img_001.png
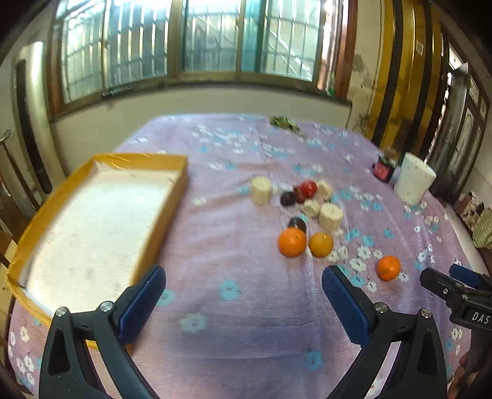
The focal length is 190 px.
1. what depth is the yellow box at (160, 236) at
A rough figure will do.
21 cm.
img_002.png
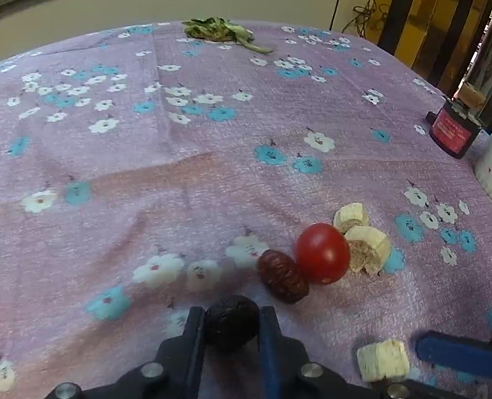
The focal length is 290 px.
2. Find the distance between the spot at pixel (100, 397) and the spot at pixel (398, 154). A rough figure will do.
29 cm.
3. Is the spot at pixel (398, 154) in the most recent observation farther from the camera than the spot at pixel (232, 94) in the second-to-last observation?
No.
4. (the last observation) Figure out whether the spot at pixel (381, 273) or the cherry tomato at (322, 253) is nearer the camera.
The cherry tomato at (322, 253).
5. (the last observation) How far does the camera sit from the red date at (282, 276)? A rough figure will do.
13 cm.
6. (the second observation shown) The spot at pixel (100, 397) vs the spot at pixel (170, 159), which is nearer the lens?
The spot at pixel (100, 397).
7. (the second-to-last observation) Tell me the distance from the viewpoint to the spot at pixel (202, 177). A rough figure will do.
34 cm.
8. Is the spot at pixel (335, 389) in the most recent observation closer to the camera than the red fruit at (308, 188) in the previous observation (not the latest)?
Yes.
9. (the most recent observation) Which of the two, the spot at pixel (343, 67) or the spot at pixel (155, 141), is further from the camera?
The spot at pixel (343, 67).
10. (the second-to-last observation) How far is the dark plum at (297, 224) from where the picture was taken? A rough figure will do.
24 cm.
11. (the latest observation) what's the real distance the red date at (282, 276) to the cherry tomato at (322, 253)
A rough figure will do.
2 cm.
